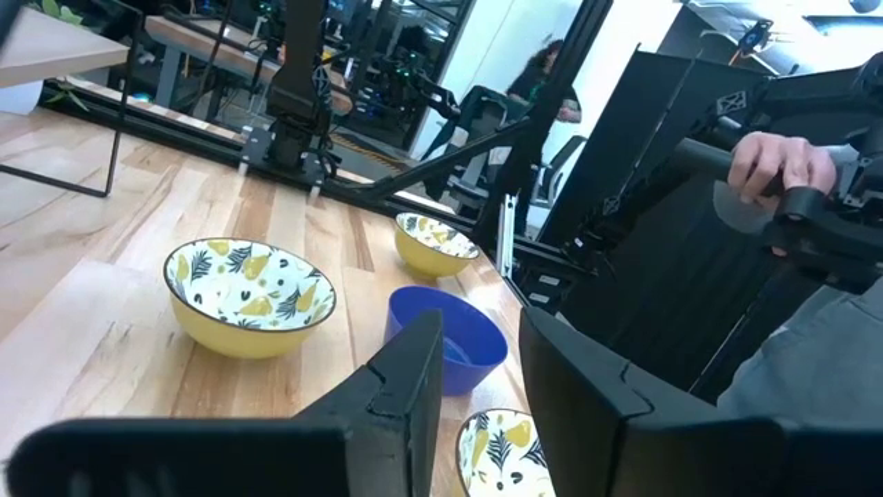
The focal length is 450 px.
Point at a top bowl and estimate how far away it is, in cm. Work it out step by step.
Pixel: (428, 249)
Edge pixels: (397, 232), (464, 266)
Apparent size = √((464 - 397)² + (266 - 232)²) = 75 px
True size ≈ 9.9 cm
Depth = focal length × true size / apparent size = 450 × 9.9 / 75 = 59.4 cm
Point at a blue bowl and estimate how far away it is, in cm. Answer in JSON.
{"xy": [476, 349], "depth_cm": 46.1}
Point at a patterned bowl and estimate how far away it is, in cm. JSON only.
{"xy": [253, 296], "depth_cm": 38.5}
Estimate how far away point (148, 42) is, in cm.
175.1
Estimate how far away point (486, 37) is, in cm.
423.5
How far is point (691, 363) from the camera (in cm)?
230.4
